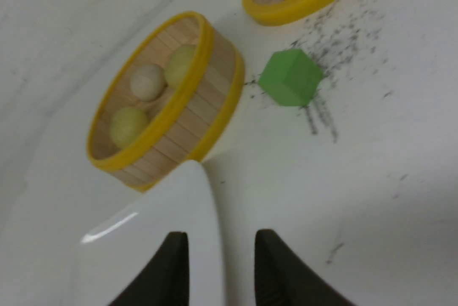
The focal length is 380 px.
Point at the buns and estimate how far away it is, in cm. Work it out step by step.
Pixel: (146, 82)
Edges: (143, 66), (152, 100)
Apparent size = √((152 - 143)² + (100 - 66)²) = 35 px
Physical size ≈ 4.5 cm
Distance from the camera = focal length · physical size / apparent size = 380 · 4.5 / 35 = 48.9 cm
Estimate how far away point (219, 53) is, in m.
0.407
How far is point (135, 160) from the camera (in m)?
0.398
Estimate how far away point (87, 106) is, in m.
0.886
